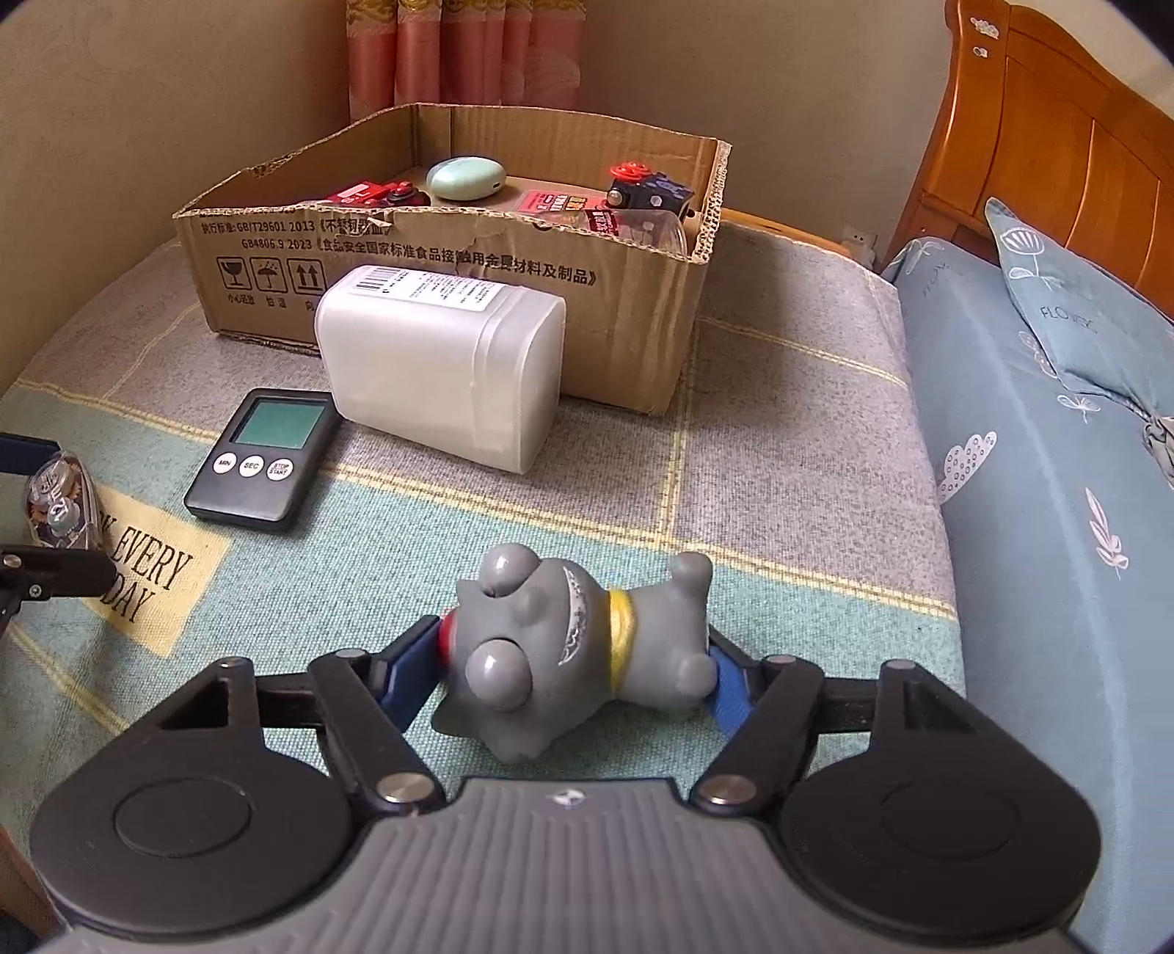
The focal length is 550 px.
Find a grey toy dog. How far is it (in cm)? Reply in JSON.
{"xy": [536, 643], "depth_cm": 11.1}
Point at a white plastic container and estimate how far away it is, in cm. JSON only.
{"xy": [446, 362], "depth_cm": 16.8}
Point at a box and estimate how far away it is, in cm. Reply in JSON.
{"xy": [263, 240], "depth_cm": 19.4}
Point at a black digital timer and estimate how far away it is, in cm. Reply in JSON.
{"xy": [258, 472], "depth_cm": 18.7}
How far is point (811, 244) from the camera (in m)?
0.38
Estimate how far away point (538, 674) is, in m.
0.11
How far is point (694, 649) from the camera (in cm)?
11.8
